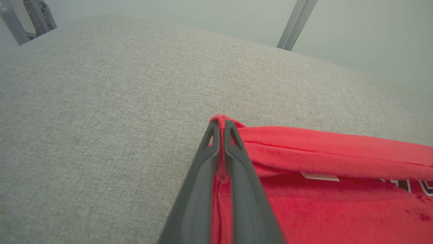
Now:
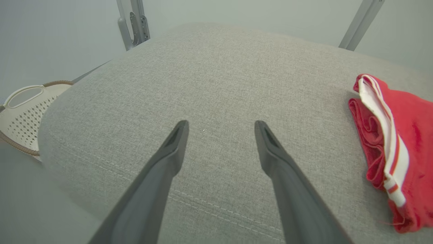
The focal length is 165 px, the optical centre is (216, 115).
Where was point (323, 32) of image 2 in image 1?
[262, 27]
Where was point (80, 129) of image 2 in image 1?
out of view
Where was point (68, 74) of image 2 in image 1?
out of view
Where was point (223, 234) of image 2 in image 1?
out of view
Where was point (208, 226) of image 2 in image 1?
out of view
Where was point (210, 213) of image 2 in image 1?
out of view
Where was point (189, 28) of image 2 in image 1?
[79, 29]
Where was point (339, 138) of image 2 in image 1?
hidden
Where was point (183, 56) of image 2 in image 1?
[41, 87]
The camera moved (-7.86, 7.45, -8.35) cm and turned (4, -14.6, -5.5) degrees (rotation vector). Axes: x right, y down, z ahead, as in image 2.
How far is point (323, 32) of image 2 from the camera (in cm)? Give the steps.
In image 1: (262, 27)
Lens distortion: small
With the camera's turn undone = (262, 27) rotated by (-4, 14.6, 5.5) degrees = (318, 39)
Shift in y = 39 - 32 = 7 px, too small to triangulate
Depth: about 66.1 cm
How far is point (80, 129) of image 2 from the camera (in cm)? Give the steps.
In image 1: out of view, so can't triangulate
Depth: about 19.1 cm
